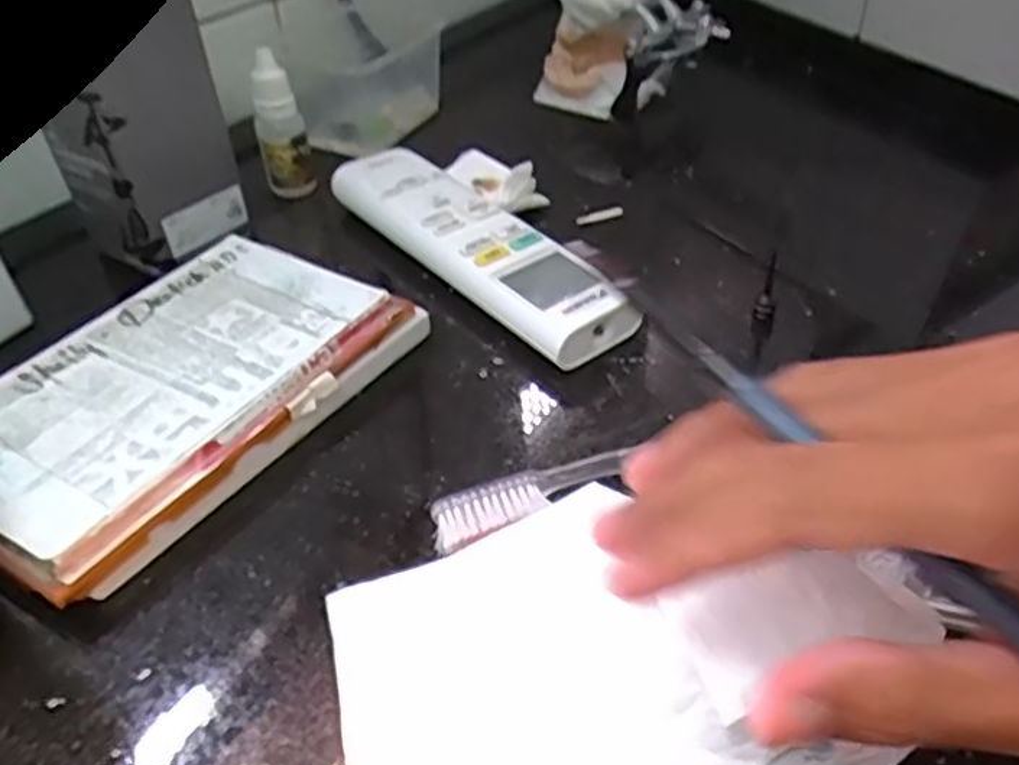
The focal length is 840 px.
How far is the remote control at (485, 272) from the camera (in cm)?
37.8
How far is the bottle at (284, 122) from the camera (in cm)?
44.3
